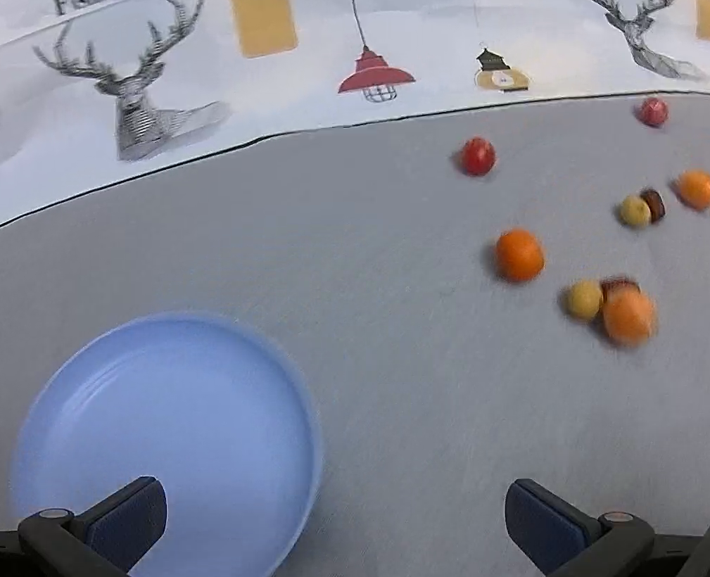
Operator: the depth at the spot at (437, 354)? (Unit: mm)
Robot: 329
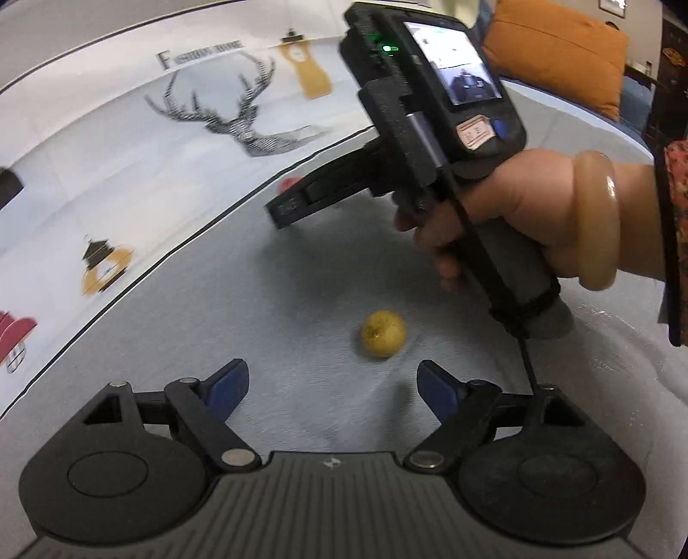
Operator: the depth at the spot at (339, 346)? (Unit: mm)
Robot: 182
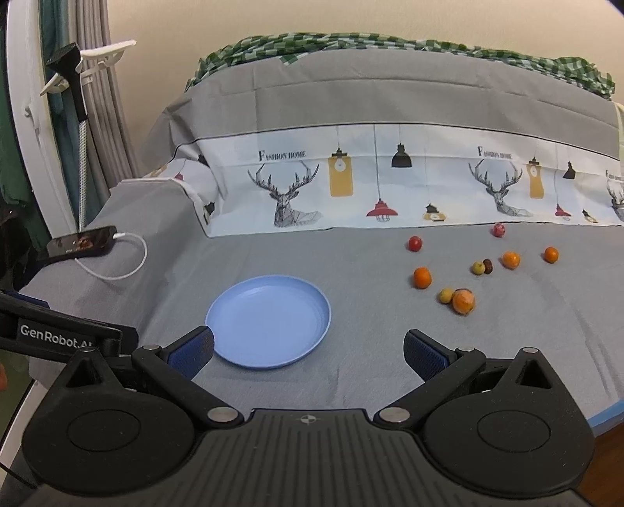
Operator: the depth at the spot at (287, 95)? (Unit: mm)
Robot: 686
